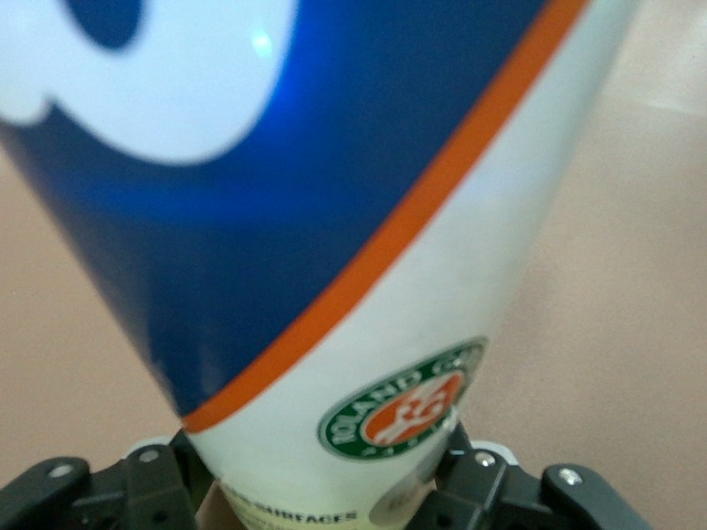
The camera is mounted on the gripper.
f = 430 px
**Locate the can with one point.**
(365, 277)

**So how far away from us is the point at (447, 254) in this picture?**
~6.6 cm

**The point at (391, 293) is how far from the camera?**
~6.6 cm

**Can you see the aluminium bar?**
no

